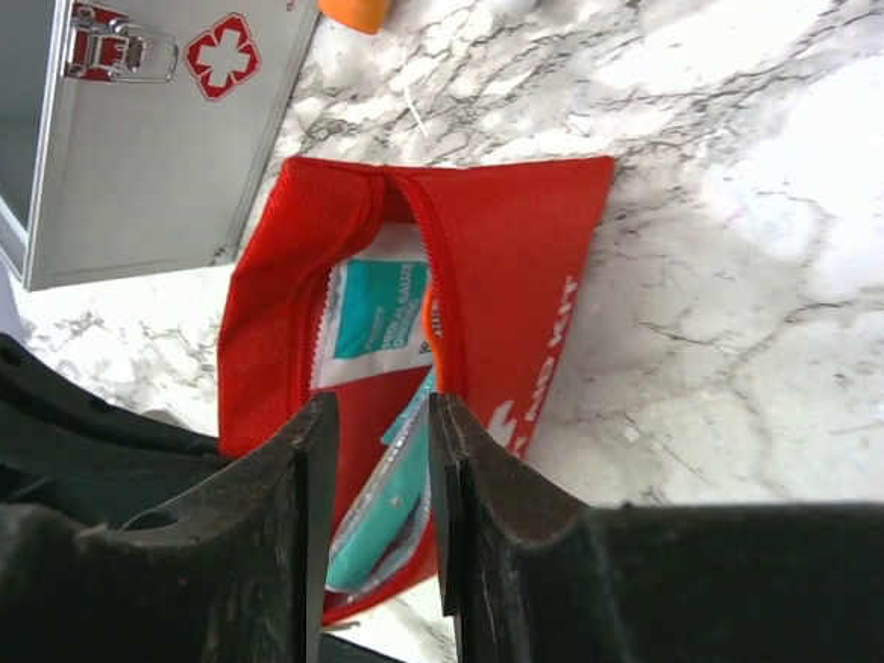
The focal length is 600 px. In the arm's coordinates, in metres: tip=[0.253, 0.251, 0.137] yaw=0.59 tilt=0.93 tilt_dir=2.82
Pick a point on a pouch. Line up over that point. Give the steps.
Pouch: pixel (507, 229)
Going straight down, the gripper lands at: (580, 329)
Error right in the picture ~ 0.006 m (measured parallel to the ground, though from here the point appears left of the landing spot)
Error up in the picture ~ 0.042 m
Picture right, in the arm's axes = (cos(yaw), sin(yaw)) = (cos(0.59), sin(0.59)) = (0.831, 0.556)
Picture up, in the arm's axes = (-sin(yaw), cos(yaw)) = (-0.556, 0.831)
Move = error right * picture right + error up * picture up = 0.006 * (0.831, 0.556) + 0.042 * (-0.556, 0.831) = (-0.018, 0.038) m
Target = tip + move = (0.253, 0.251) + (-0.018, 0.038) = (0.235, 0.289) m
Length of the move = sqrt((-0.018)**2 + 0.038**2) = 0.042 m
Already lined up (within 0.02 m)? 0.042 >= 0.02, so no
